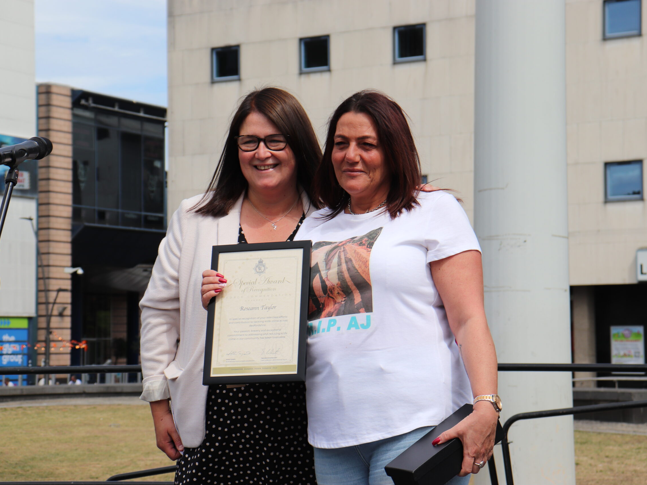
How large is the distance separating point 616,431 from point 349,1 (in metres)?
18.3

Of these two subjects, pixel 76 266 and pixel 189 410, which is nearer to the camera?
pixel 189 410

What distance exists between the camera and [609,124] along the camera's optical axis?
24.1 metres

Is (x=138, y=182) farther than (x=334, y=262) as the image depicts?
Yes

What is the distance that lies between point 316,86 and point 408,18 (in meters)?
3.70

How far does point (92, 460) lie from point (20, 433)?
1.03 meters

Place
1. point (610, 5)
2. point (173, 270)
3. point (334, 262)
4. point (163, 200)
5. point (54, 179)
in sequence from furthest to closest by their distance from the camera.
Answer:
point (163, 200) → point (54, 179) → point (610, 5) → point (173, 270) → point (334, 262)

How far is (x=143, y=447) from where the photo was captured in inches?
431

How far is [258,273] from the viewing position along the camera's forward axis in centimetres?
257

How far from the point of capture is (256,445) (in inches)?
106

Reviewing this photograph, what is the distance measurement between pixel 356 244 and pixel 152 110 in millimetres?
43634

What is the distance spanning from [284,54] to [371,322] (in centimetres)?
2618

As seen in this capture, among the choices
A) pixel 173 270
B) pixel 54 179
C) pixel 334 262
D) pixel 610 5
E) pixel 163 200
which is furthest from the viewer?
pixel 163 200

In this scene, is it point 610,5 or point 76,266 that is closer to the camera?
point 610,5

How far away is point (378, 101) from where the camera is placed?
2.40m

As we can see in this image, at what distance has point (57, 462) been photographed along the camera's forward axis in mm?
9561

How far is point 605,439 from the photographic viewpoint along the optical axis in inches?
448

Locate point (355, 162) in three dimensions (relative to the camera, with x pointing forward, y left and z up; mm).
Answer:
(2409, -95, 234)

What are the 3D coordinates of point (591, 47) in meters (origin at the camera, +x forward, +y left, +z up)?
(24.09, -7.92, 5.76)

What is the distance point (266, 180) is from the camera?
278 cm

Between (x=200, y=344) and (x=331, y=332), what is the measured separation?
56 centimetres

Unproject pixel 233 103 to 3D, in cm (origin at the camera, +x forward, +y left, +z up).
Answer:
(2811, 307, 475)

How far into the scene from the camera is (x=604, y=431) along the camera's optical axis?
12.3m
